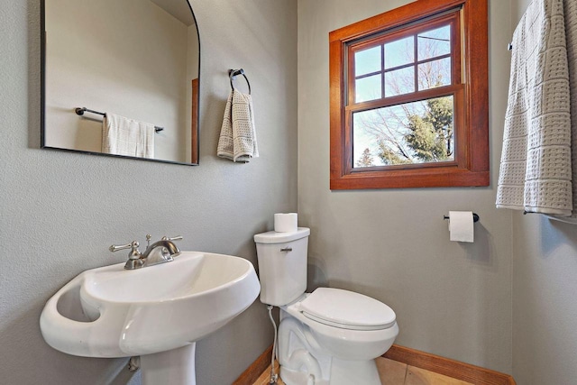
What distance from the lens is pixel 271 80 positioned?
1597 millimetres

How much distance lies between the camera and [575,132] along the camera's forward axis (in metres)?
0.65

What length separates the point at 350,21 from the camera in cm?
169

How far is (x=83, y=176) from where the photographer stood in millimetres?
741

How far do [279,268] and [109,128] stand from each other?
991mm

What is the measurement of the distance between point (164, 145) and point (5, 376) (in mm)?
769

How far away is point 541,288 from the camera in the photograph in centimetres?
98

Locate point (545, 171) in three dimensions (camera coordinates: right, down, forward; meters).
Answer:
(0.73, -0.06, 0.68)

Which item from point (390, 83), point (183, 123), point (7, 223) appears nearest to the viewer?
point (7, 223)

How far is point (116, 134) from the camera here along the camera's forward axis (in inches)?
32.3

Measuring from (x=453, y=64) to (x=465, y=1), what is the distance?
33 cm

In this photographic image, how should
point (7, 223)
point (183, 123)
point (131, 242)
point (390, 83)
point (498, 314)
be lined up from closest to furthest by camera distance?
1. point (7, 223)
2. point (131, 242)
3. point (183, 123)
4. point (498, 314)
5. point (390, 83)

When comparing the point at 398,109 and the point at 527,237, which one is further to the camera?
the point at 398,109

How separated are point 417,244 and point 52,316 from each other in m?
1.63

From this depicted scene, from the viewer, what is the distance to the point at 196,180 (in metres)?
1.09

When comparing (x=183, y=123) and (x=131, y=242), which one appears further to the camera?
(x=183, y=123)

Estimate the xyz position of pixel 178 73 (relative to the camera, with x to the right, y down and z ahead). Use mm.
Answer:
(-477, -514, 1042)

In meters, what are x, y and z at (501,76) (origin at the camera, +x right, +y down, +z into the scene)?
(1.14, -0.62, 1.29)

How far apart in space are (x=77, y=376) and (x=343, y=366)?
42.2 inches

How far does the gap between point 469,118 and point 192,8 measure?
1.53m

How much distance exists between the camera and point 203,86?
3.68 feet

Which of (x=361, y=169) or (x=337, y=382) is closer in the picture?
(x=337, y=382)

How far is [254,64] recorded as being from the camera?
1.45 metres
